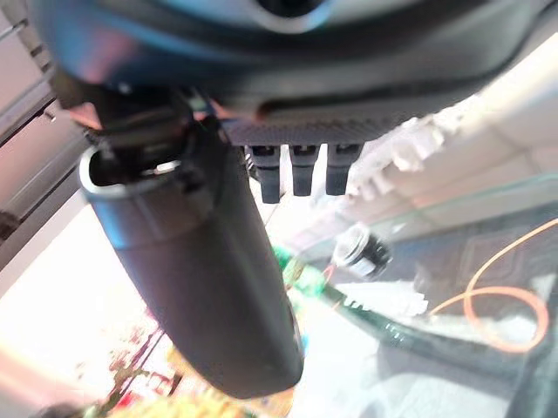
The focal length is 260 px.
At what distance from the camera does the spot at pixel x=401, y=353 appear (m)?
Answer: Looks like 0.314 m.
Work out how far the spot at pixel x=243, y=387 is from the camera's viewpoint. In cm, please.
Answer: The spot at pixel x=243, y=387 sits about 9.2 cm away.
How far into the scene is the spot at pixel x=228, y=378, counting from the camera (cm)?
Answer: Roughly 8.8 cm.
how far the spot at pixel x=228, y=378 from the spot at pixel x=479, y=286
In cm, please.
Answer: 28.9 cm
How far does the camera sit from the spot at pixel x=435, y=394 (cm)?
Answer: 24.9 cm, roughly.
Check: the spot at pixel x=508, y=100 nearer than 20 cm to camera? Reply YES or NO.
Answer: NO.
